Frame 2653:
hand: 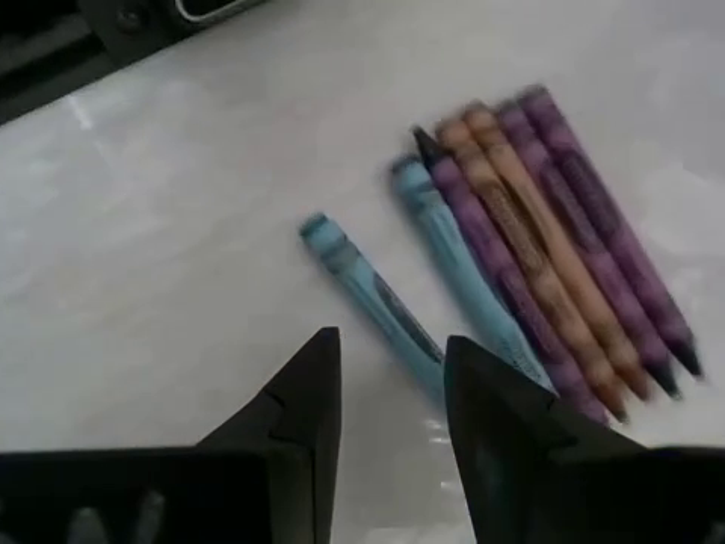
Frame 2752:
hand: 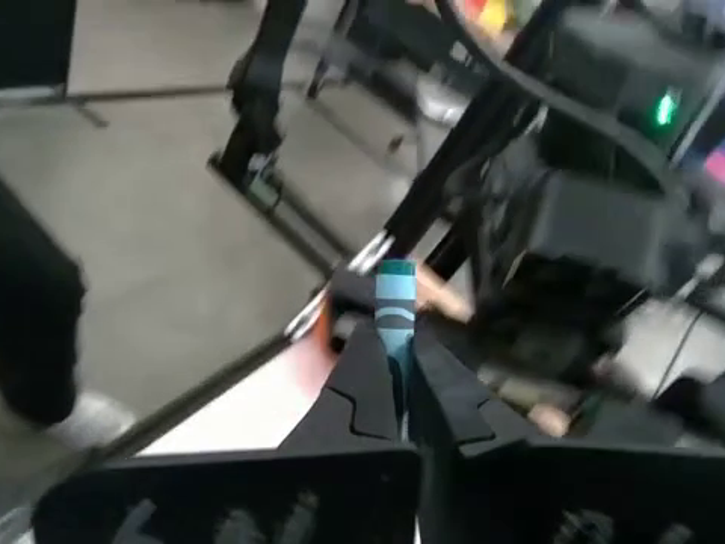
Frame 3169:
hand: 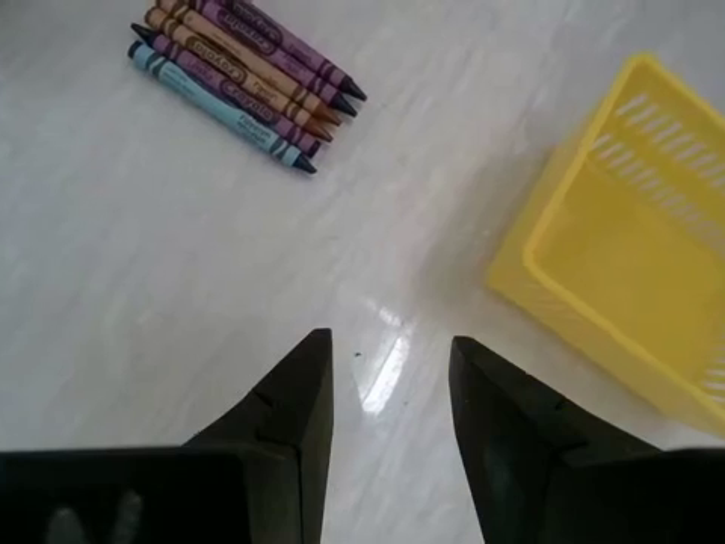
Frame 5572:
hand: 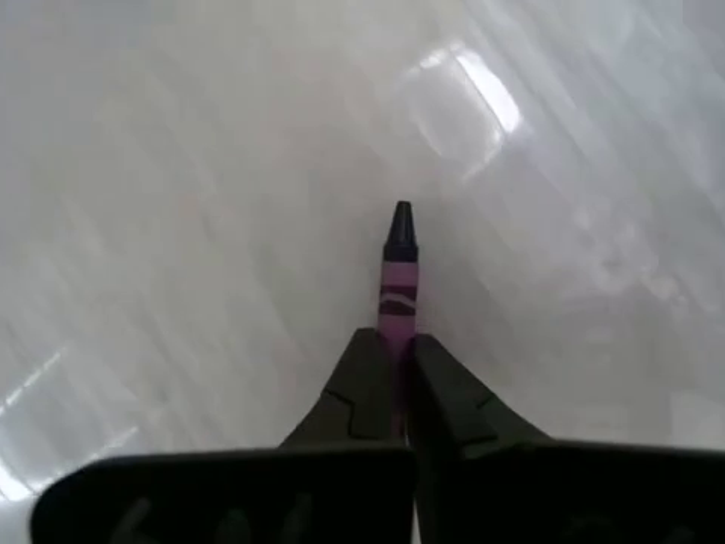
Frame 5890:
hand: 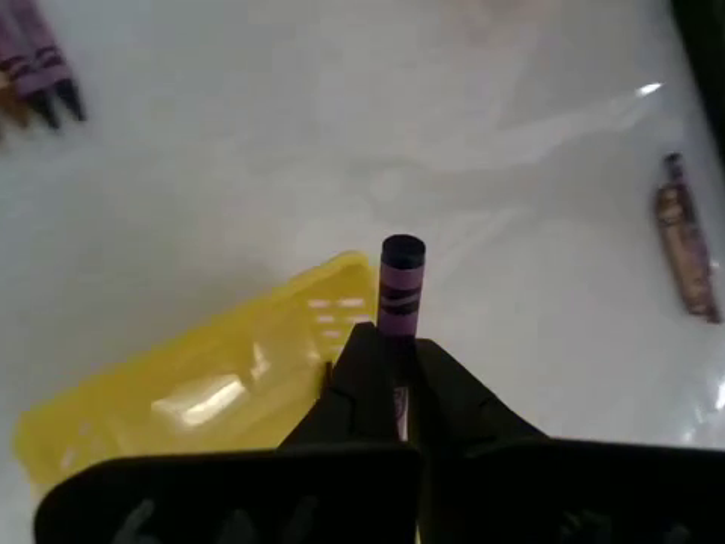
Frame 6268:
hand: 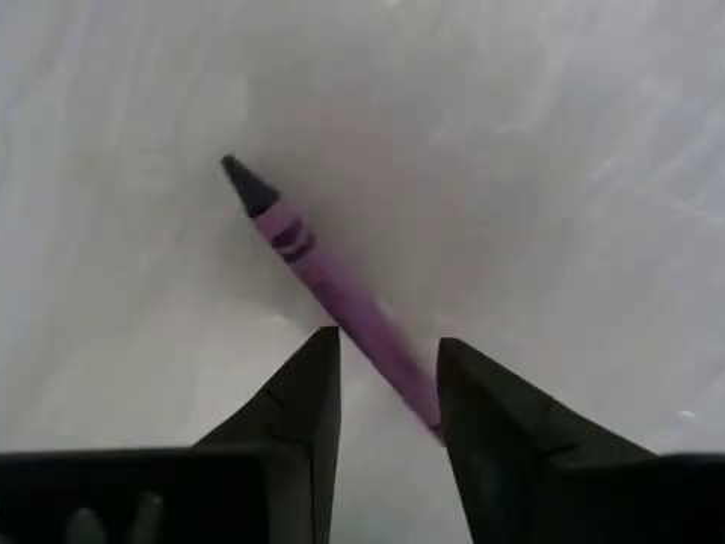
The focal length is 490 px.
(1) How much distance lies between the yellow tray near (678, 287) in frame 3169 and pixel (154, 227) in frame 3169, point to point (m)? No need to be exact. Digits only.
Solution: 0.26
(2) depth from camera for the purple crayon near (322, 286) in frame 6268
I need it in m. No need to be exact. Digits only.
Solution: 0.11
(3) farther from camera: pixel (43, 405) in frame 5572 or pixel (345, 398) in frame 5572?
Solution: pixel (43, 405) in frame 5572
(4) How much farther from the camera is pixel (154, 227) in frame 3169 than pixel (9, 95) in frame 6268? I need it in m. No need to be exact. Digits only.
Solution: 0.11
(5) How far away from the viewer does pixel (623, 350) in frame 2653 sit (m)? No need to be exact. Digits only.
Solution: 0.13
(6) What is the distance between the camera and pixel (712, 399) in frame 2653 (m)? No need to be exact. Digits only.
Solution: 0.14
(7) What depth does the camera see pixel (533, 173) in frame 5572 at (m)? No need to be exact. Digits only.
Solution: 0.09
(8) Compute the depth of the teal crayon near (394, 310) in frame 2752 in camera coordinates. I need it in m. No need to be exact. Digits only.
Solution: 0.11
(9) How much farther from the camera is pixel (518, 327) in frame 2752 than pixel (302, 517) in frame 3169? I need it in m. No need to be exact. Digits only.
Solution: 0.17
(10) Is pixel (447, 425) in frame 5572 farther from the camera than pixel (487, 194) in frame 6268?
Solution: nope
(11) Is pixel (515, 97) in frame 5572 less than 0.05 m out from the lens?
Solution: nope
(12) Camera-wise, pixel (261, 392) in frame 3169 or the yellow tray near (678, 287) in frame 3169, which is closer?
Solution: pixel (261, 392) in frame 3169
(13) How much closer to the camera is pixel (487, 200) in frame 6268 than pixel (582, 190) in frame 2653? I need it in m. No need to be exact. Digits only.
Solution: 0.02
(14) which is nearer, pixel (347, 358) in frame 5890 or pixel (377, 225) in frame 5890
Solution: pixel (347, 358) in frame 5890
